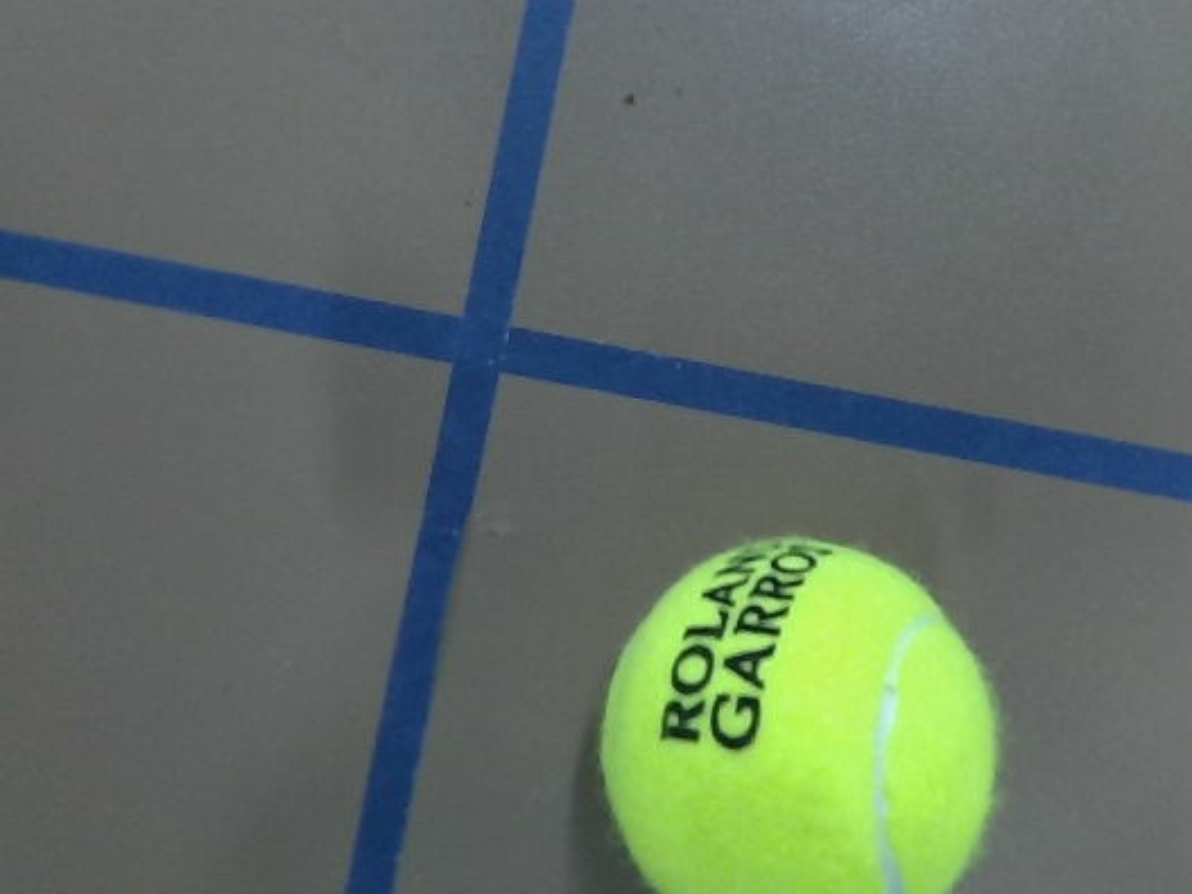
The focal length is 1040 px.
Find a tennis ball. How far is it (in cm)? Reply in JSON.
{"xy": [797, 734], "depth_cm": 15.9}
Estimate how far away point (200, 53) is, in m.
0.22
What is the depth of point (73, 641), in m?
0.22
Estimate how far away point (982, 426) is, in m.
0.23
